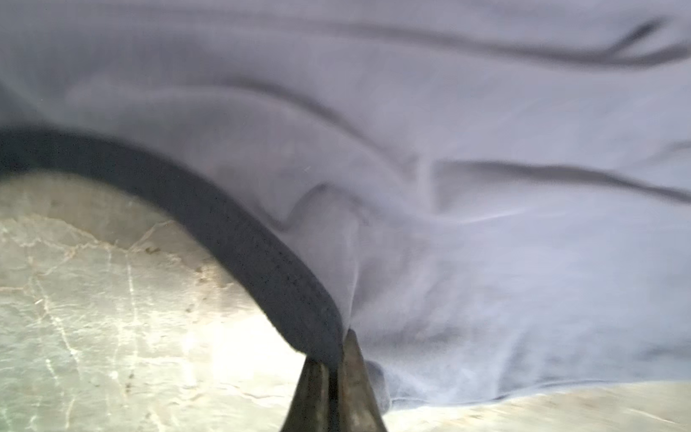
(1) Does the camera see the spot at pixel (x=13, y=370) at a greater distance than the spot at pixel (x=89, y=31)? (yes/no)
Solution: Yes
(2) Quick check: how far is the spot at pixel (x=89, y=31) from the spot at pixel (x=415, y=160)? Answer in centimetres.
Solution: 12.9 cm
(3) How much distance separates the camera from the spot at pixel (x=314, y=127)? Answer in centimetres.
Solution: 11.2 cm
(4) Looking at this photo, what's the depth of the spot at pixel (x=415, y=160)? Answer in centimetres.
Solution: 12.0 cm
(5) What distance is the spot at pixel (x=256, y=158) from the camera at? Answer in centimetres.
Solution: 11.6 cm
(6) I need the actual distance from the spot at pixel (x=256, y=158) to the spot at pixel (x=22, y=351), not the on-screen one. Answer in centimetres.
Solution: 11.9 cm
